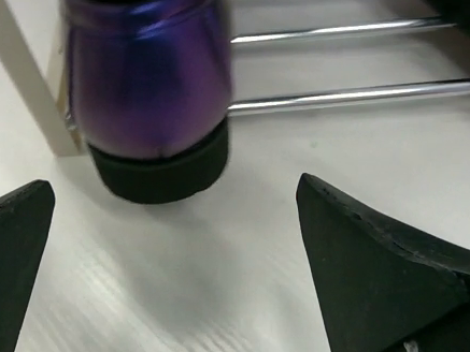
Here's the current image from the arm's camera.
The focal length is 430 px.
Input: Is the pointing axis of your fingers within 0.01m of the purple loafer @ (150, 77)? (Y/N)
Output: N
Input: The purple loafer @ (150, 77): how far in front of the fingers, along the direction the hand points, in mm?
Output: 33mm.
